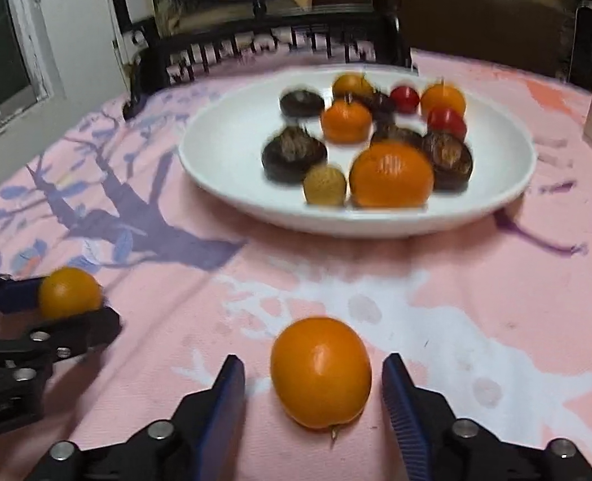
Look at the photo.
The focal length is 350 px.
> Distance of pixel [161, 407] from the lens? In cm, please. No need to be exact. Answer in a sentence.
Pixel [161, 407] appears at a camera distance of 13 cm.
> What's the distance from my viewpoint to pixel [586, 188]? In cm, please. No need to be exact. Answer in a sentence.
Pixel [586, 188] is at a depth of 20 cm.
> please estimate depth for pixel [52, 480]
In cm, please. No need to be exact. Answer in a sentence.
The estimated depth of pixel [52, 480] from the camera is 5 cm.
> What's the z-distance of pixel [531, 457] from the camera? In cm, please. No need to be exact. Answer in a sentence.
The camera is separated from pixel [531, 457] by 6 cm.
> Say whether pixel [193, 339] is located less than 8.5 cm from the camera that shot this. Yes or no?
No.
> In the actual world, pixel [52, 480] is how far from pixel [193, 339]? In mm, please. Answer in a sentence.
Measured point to point, pixel [52, 480] and pixel [193, 339] are 103 mm apart.
